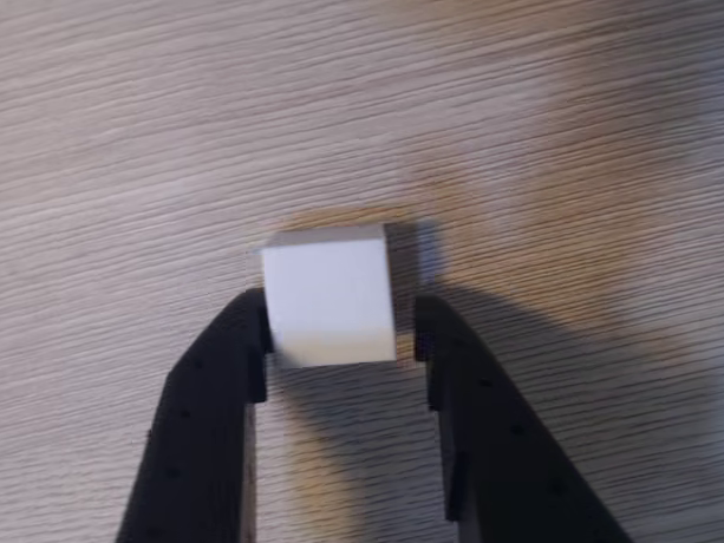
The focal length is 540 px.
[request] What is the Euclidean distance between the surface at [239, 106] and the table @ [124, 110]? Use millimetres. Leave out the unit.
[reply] 30
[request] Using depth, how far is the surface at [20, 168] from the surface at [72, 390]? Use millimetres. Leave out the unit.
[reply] 62
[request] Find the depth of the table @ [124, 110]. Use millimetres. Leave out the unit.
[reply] 119
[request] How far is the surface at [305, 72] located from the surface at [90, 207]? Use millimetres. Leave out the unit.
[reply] 63
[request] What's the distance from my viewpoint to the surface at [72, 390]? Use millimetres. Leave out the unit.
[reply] 125
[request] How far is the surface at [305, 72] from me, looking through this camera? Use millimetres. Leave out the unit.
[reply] 120
